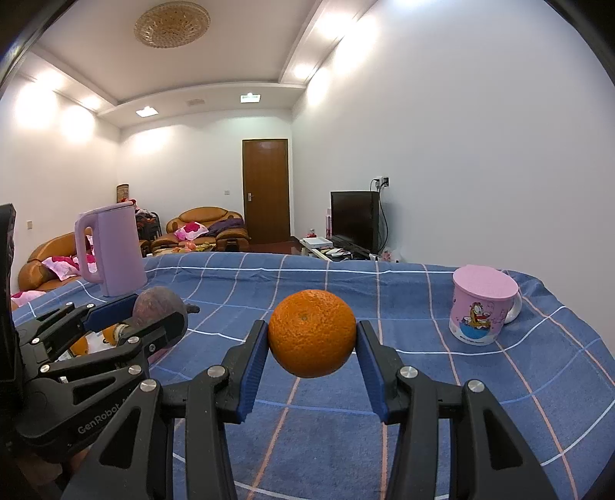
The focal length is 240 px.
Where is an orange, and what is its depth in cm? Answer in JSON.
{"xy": [312, 325], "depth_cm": 10.4}
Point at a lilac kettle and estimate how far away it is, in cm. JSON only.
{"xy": [120, 269], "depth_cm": 42.3}
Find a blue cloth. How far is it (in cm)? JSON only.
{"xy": [310, 440], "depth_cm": 15.2}
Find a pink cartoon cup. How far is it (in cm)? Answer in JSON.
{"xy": [485, 295], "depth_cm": 22.5}
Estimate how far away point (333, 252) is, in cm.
201.3
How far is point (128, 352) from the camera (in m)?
0.088
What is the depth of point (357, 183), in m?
2.007
